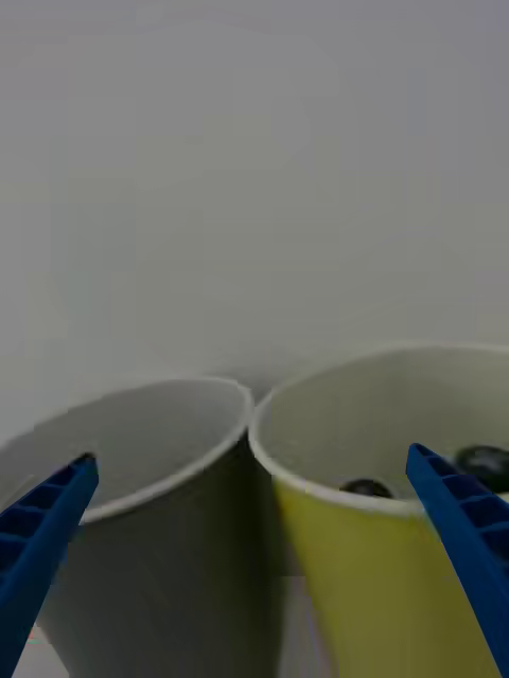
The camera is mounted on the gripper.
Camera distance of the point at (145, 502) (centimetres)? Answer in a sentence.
Looking through the camera, the point at (145, 502) is about 22.1 cm away.
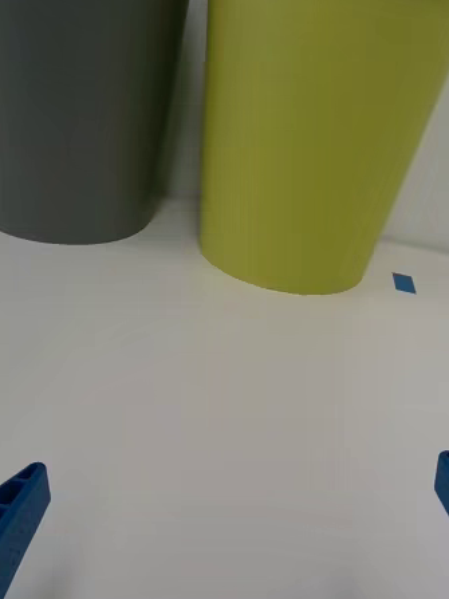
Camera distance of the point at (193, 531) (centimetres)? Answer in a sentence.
Looking through the camera, the point at (193, 531) is about 22.3 cm away.
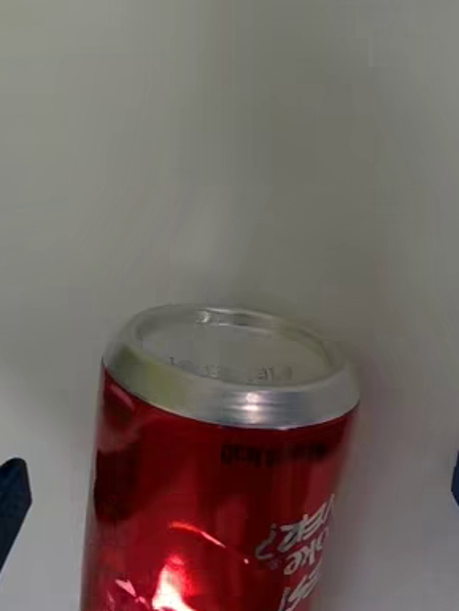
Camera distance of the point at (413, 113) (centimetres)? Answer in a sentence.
Looking through the camera, the point at (413, 113) is about 12.9 cm away.
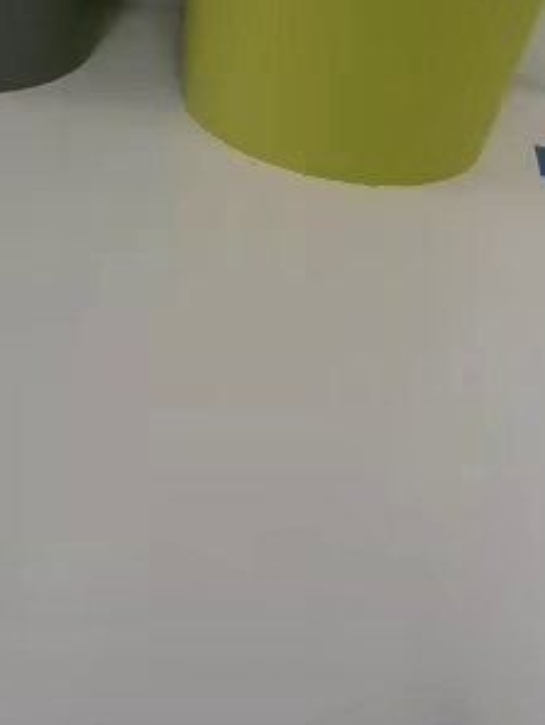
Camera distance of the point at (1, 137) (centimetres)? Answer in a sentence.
Looking through the camera, the point at (1, 137) is about 40.5 cm away.
